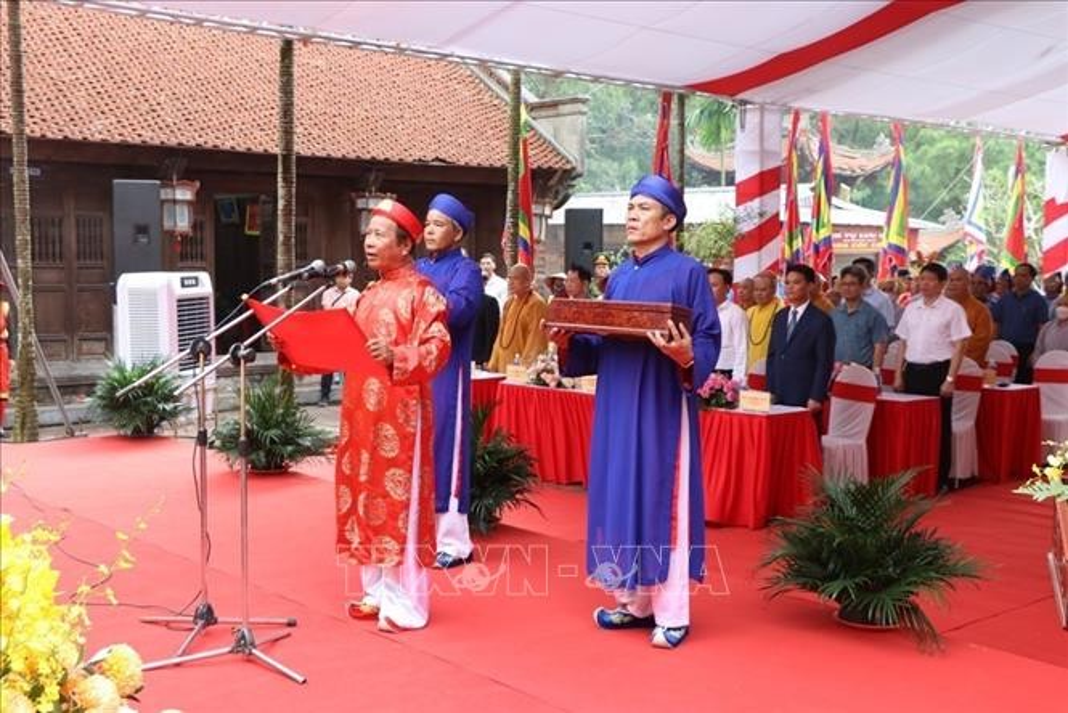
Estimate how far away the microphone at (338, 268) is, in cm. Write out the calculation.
Edges: (323, 271), (356, 266)
Real size across the view: about 10.8 cm
Size in the image = sqrt((356 - 323)^2 + (271 - 266)^2) = 33 px
Focal length: about 1150 px
Distance = focal length * real size / size in the image = 1150 * 10.8 / 33 = 376.4 cm
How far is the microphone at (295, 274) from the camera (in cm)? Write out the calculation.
Edges: (266, 285), (323, 260)
Real size across the view: about 20.0 cm
Size in the image = sqrt((323 - 266)^2 + (285 - 260)^2) = 62 px
Distance = focal length * real size / size in the image = 1150 * 20.0 / 62 = 371.0 cm
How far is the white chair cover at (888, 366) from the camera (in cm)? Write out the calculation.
Edges: (895, 339), (886, 387)
Real size across the view: about 34.6 cm
Size in the image = sqrt((895 - 886)^2 + (387 - 339)^2) = 49 px
Distance = focal length * real size / size in the image = 1150 * 34.6 / 49 = 812.0 cm
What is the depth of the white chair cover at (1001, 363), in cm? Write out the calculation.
Edges: (1000, 339), (1000, 381)
Real size across the view: about 31.4 cm
Size in the image = 381 - 339 = 42 px
Distance = focal length * real size / size in the image = 1150 * 31.4 / 42 = 859.8 cm
